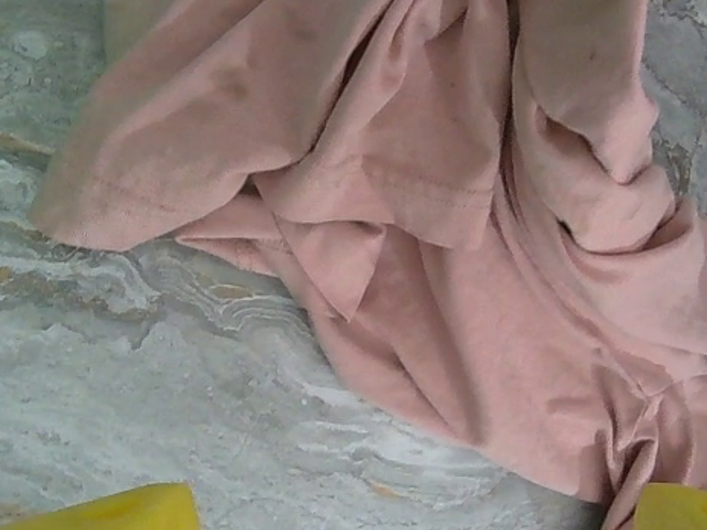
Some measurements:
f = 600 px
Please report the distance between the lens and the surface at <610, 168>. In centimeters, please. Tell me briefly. The camera sees the surface at <610, 168> at a depth of 18.1 cm.
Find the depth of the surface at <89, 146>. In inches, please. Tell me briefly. The surface at <89, 146> is at a depth of 7.9 in.
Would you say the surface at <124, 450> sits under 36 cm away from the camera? yep
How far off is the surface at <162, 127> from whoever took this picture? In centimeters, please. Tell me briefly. The surface at <162, 127> lies at roughly 20.4 cm from the camera.
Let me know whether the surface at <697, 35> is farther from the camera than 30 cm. yep
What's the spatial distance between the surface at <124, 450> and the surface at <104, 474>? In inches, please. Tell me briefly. The 3D distance between the surface at <124, 450> and the surface at <104, 474> comes to 0.4 in.
